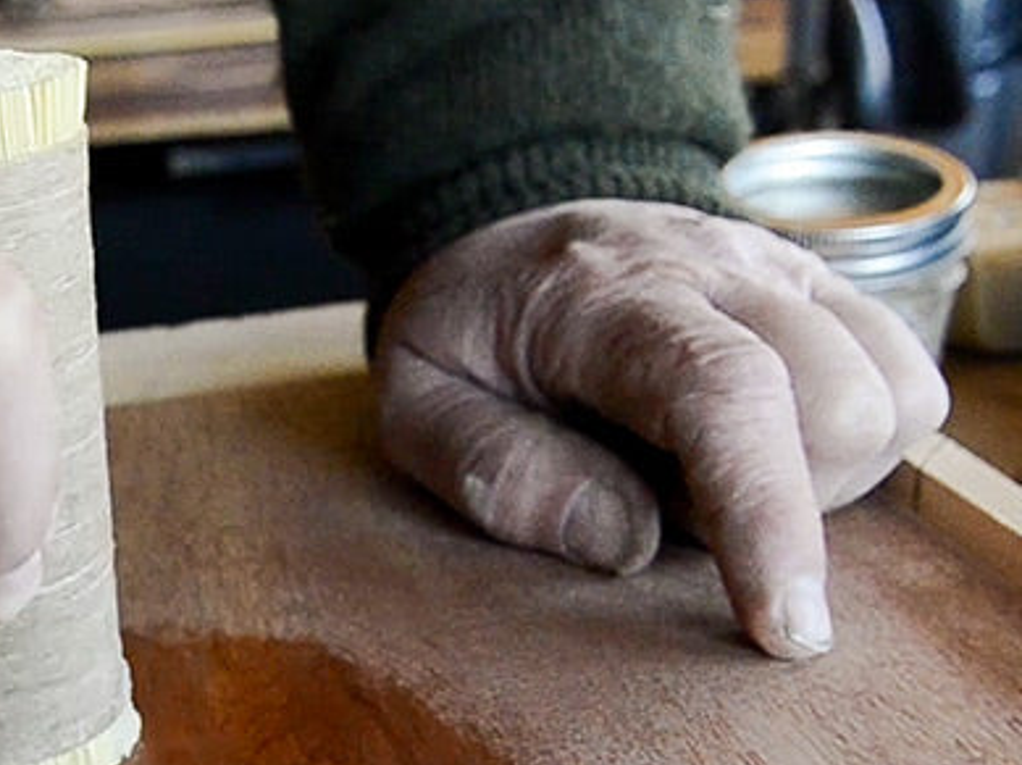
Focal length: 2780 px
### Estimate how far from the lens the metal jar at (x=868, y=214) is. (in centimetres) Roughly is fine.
Somewhere near 69 centimeters.

